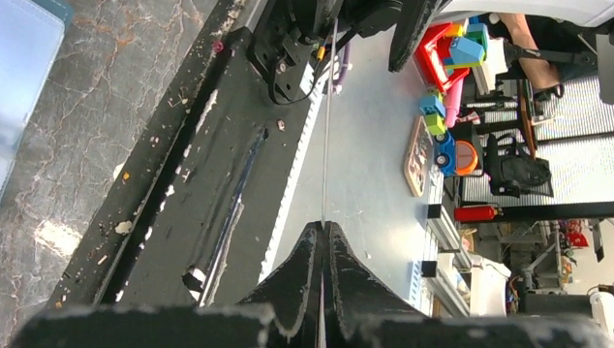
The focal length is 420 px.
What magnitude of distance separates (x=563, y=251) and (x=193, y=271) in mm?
4771

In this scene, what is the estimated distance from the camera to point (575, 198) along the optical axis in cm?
400.7

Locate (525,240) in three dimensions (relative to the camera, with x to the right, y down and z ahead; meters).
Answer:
(2.289, 0.700, 4.262)

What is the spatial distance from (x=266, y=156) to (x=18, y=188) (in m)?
0.200

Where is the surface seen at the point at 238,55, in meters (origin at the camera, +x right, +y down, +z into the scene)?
(-0.059, -0.103, 0.368)

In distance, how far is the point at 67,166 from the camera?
23.8cm

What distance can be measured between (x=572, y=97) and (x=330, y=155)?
456.9cm

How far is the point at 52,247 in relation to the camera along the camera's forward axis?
22.8 centimetres

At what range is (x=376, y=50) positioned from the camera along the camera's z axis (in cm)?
62.9

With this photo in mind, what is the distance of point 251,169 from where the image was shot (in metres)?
0.363

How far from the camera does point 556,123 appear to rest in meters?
4.170

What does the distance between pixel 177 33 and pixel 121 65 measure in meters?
0.059

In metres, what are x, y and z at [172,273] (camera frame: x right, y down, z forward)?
(-0.091, 0.068, 0.289)

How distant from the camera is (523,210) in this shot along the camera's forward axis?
4.129 metres

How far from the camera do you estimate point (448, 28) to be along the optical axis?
2.449 ft

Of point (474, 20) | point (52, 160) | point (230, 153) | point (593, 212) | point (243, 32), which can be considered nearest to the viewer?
point (52, 160)

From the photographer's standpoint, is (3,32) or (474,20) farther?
(474,20)

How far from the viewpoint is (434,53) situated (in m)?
0.772

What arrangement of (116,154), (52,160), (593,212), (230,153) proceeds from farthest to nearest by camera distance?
(593,212) > (230,153) > (116,154) > (52,160)

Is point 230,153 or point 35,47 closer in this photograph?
point 35,47

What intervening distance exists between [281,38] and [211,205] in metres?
0.182

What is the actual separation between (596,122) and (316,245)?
4856 mm

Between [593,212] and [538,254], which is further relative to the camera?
[538,254]
